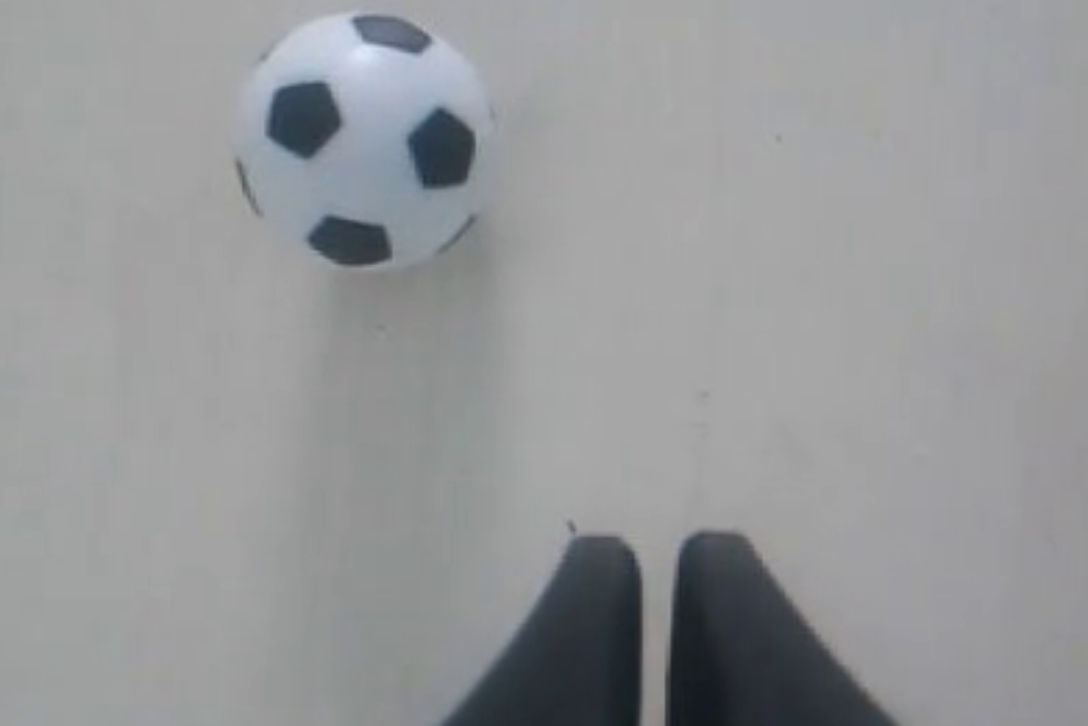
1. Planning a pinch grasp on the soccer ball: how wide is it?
3.2 cm
